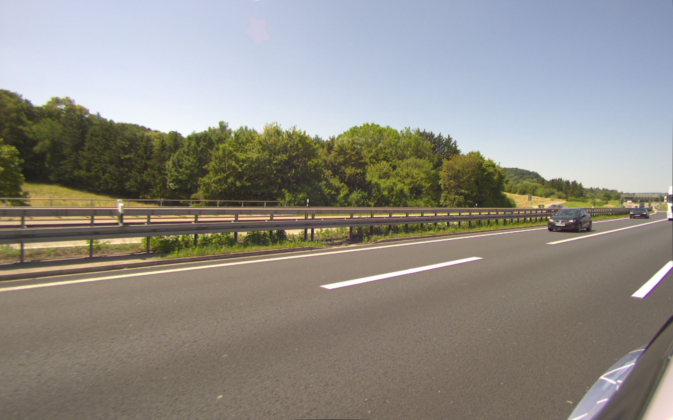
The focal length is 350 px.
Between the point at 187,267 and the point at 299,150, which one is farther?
the point at 299,150

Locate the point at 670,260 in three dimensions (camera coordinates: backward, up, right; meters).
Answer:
(-9.52, -1.44, 9.25)

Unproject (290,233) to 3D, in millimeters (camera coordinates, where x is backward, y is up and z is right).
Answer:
(-14794, -1139, -1748)

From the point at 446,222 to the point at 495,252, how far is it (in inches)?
419

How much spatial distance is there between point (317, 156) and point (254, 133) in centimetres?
723

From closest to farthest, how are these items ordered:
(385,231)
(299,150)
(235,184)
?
(385,231), (235,184), (299,150)

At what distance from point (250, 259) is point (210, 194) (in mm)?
26812

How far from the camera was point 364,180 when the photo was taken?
4352cm

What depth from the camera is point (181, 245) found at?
34.1 ft

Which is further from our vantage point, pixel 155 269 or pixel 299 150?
pixel 299 150

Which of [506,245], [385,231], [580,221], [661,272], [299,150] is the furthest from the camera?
[299,150]

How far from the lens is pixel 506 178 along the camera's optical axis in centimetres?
6322

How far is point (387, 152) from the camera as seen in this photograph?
67102 mm

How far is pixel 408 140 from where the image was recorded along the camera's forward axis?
7080 centimetres

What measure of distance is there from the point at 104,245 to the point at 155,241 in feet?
4.25

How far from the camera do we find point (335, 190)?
1521 inches

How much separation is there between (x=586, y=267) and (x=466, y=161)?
51002 millimetres

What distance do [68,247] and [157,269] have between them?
138 inches

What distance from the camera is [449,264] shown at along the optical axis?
29.5 ft

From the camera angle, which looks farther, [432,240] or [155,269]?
[432,240]

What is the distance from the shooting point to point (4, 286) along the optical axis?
646 centimetres

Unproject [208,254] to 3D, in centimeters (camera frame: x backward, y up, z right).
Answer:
(-1007, -136, -359)

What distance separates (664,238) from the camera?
54.2 feet
